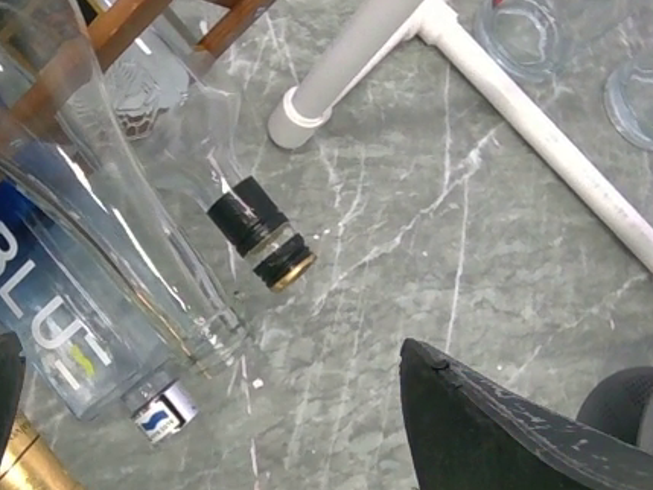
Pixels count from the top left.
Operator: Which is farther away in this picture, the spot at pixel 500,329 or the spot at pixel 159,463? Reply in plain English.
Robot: Depth comparison of the spot at pixel 500,329 and the spot at pixel 159,463: the farther is the spot at pixel 500,329.
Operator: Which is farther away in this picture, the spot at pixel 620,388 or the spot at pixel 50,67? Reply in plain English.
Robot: Depth comparison of the spot at pixel 620,388 and the spot at pixel 50,67: the farther is the spot at pixel 620,388.
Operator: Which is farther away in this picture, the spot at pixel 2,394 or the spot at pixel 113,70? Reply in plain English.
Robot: Depth comparison of the spot at pixel 2,394 and the spot at pixel 113,70: the farther is the spot at pixel 113,70.
